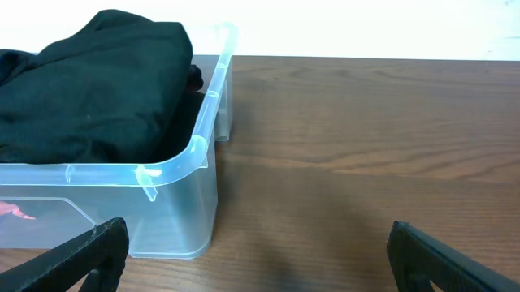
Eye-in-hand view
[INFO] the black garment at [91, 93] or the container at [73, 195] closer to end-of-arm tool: the container
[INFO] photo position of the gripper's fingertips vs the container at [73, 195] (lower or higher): lower
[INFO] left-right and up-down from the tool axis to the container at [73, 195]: left by 12.2 cm; down by 3.1 cm
